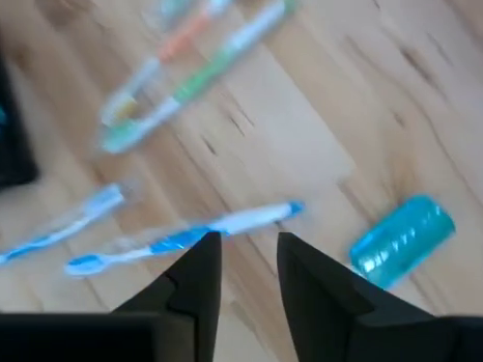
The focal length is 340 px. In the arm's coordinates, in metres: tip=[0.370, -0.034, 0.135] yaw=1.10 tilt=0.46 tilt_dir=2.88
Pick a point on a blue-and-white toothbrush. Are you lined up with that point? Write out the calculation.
Blue-and-white toothbrush: pixel (242, 222)
Spot straight below the gripper: (251, 230)
Offset right in the picture: about -0.007 m
Offset up in the picture: about 0.005 m
Picture right, in the arm's axes = (cos(yaw), sin(yaw)) = (cos(1.10), sin(1.10)) = (0.454, 0.891)
Picture up, in the arm's axes = (-sin(yaw), cos(yaw)) = (-0.891, 0.454)
Move = offset right * picture right + offset up * picture up = -0.007 * (0.454, 0.891) + 0.005 * (-0.891, 0.454) = (-0.008, -0.004) m
New position = tip + move = (0.370, -0.034) + (-0.008, -0.004) = (0.362, -0.038) m
Distance to move = sqrt((-0.008)^2 + (-0.004)^2) = 0.009 m
Lined up (within 0.02 m)? 0.009 < 0.02, so yes
